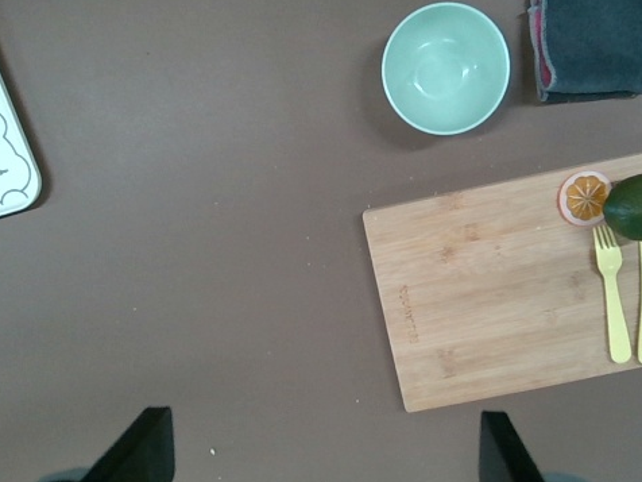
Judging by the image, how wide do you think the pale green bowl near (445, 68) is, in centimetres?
Best guess: 12.0 centimetres.

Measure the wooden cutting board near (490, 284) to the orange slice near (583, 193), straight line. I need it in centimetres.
About 13.5 centimetres.

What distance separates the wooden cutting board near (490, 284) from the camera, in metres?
Its depth is about 0.568 metres.

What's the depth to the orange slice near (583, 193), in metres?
The camera is 0.543 metres from the orange slice near (583, 193).

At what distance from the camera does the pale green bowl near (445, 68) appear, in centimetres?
I'd estimate 52.7 centimetres.

